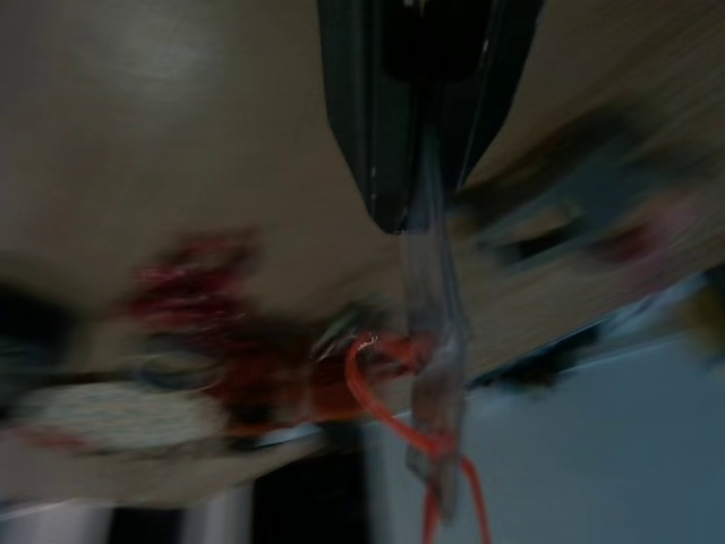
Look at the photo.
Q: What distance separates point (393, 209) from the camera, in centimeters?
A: Point (393, 209) sits about 8.9 centimeters away.
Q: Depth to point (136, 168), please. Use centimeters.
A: 21.3 centimeters or so.
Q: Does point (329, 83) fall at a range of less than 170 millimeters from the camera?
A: Yes
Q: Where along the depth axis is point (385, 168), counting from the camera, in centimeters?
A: 7.8 centimeters.
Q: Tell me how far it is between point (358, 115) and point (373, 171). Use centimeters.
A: Roughly 1.1 centimeters in a straight line.
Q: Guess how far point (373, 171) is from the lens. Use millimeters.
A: Close to 79 millimeters.
